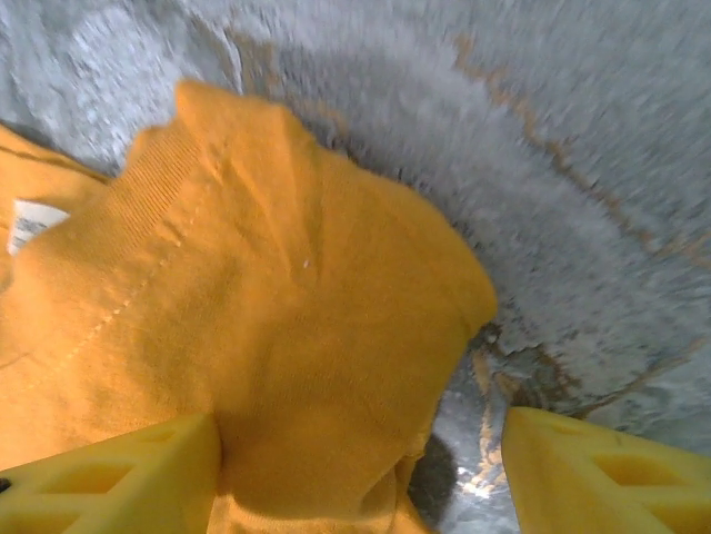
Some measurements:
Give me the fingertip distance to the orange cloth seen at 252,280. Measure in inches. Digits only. 1.6
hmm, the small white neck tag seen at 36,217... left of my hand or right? left
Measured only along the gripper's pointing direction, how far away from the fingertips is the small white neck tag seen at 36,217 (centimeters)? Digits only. 5.5
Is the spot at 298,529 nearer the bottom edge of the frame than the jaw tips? yes
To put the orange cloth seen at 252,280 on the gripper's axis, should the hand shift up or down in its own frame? up
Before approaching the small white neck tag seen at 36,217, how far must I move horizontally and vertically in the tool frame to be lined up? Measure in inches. left: 3.9, up: 1.2
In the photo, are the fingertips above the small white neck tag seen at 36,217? no
